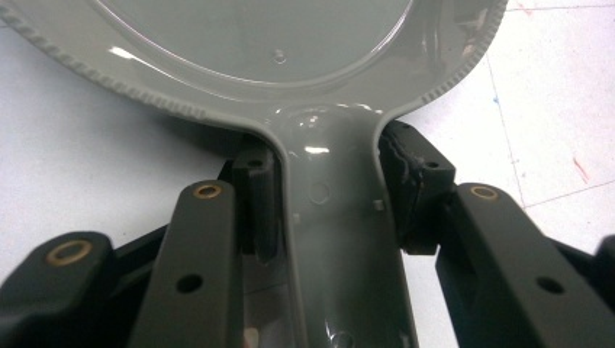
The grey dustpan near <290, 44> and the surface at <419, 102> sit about 0.05 metres from each other.
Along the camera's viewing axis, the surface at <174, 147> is 0.10 metres out.
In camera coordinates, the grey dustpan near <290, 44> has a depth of 0.11 metres.
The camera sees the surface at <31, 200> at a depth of 0.09 metres.
